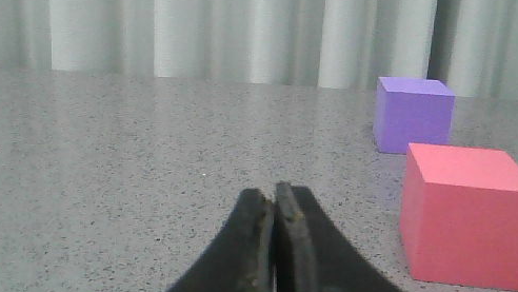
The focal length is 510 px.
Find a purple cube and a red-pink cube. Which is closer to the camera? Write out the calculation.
Purple cube: pixel (413, 111), depth ≈ 47.0 cm
Red-pink cube: pixel (472, 203), depth ≈ 27.7 cm
Comparison: 27.7 < 47.0
Answer: red-pink cube
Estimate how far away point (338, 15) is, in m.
0.69
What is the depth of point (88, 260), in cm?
29.6
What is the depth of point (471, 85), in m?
0.71
